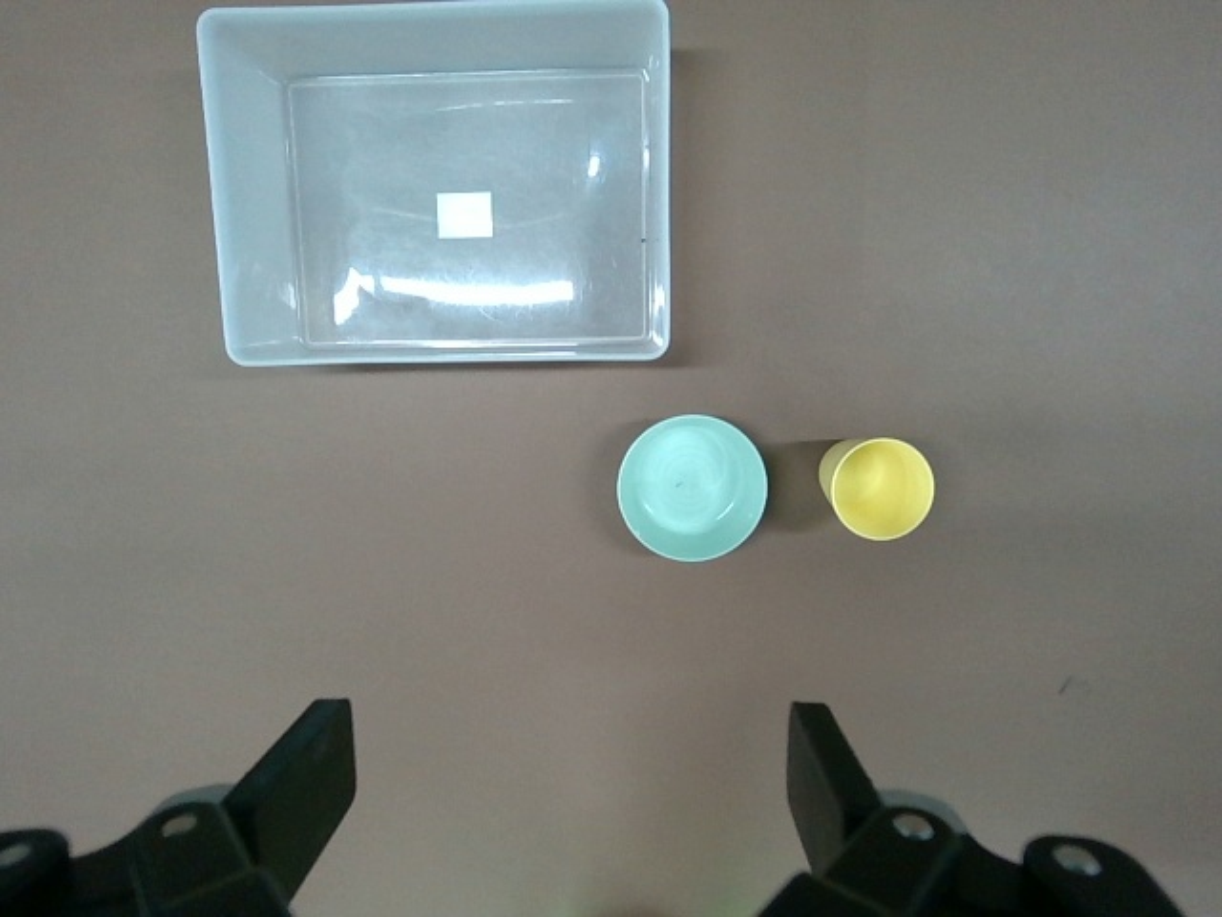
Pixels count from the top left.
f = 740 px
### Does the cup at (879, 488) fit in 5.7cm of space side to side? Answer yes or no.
No.

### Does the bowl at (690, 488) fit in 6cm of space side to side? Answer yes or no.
No.

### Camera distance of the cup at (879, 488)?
About 60.0cm.

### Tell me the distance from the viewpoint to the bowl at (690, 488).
About 62.6cm.

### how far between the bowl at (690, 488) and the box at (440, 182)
About 32.6cm.

